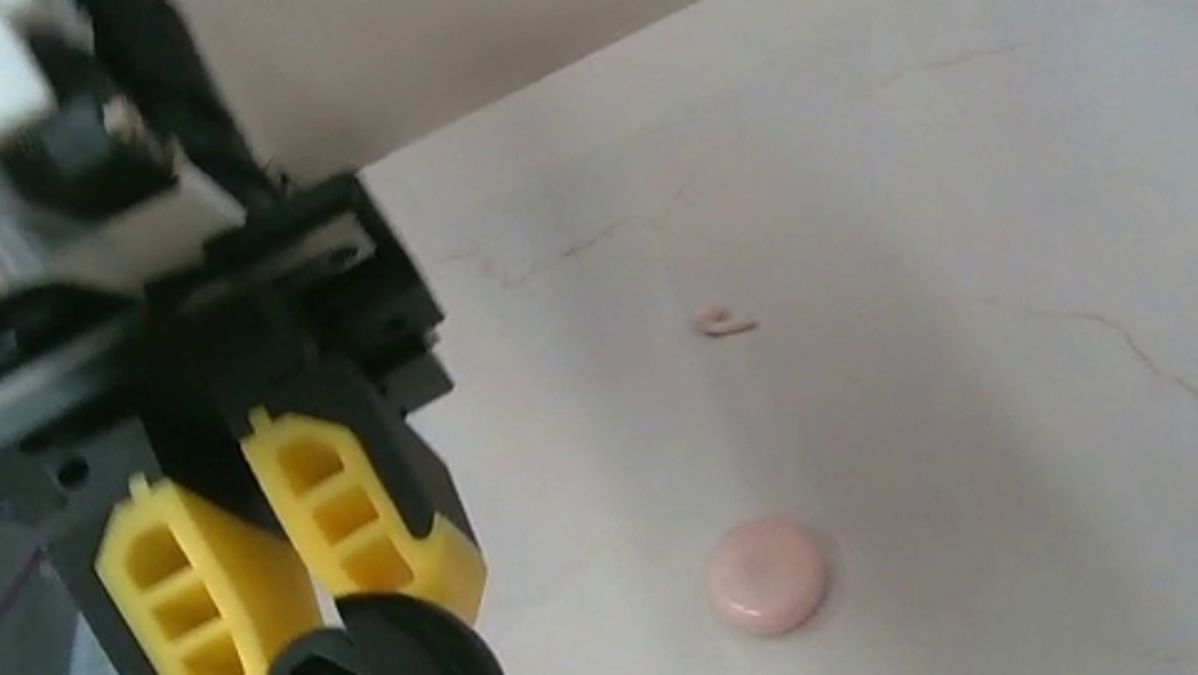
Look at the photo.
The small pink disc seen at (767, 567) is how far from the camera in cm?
39.1cm
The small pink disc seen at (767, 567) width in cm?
4.8cm
